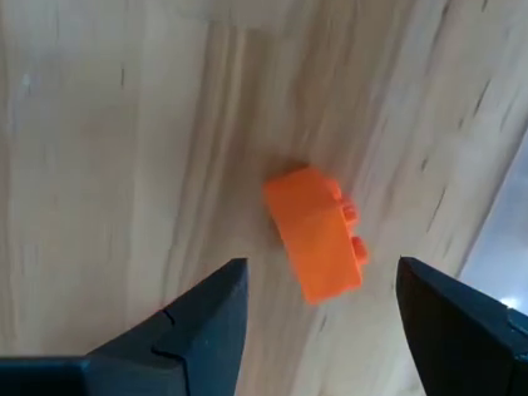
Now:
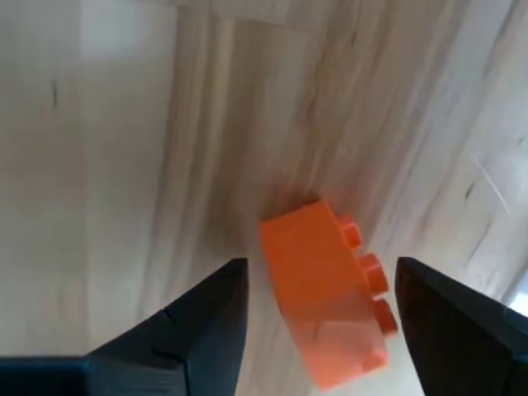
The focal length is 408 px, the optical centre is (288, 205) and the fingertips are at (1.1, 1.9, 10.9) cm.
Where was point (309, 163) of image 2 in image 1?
[299, 136]
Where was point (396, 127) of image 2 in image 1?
[364, 110]
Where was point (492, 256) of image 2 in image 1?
[449, 221]
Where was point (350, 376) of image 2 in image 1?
[335, 290]
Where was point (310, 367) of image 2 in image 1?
[302, 280]
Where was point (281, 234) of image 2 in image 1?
[280, 192]
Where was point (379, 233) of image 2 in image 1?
[356, 195]
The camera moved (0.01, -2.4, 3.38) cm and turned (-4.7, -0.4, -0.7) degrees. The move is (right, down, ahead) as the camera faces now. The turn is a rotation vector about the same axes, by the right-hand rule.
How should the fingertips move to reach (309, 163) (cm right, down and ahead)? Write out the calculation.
Same point in image 1: (299, 136)
Lens distortion: small
Without the rotation = (299, 136) rotated by (4.7, 0.4, 0.7) degrees = (303, 101)
Parallax in y = 101 - 163 = -62 px
Pixels from centre = 101 - 205 = -104 px
Depth = (focal length × move down - pixels from centre × move ahead) / parallax = (408 × (-2.4) - (-104) × 3.38) / (-62) = (-979.2 - (-351.52)) / (-62) = -627.68 / (-62) = 10.1 cm
Right of the camera = (x - centre x) × depth / focal length = (309 - 288) × 10.1 / 408 = 0.5 cm
Down from the camera = (y - centre y) × depth / focal length = (163 - 205) × 10.1 / 408 = -1.0 cm
From the fingertips = (right, down, depth) - fingertips = (0.5, -1.0, 10.1) - (1.1, 1.9, 10.9) = (-0.6, -2.9, -0.8) cm
Would closing now pinch that exact spot? no
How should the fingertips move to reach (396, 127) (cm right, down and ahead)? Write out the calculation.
Same point in image 1: (364, 110)
Lens distortion: small
Without the rotation = (364, 110) rotated by (4.7, 0.4, 0.7) degrees = (370, 75)
Parallax in y = 75 - 127 = -52 px
Pixels from centre = 75 - 205 = -130 px
Depth = (focal length × move down - pixels from centre × move ahead) / parallax = (408 × (-2.4) - (-130) × 3.38) / (-52) = (-979.2 - (-439.4)) / (-52) = -539.8 / (-52) = 10.4 cm
Right of the camera = (x - centre x) × depth / focal length = (396 - 288) × 10.4 / 408 = 2.8 cm
Down from the camera = (y - centre y) × depth / focal length = (127 - 205) × 10.4 / 408 = -2.0 cm
From the fingertips = (right, down, depth) - fingertips = (2.8, -2.0, 10.4) - (1.1, 1.9, 10.9) = (1.7, -3.9, -0.5) cm
Would closing now pinch that exact spot? no
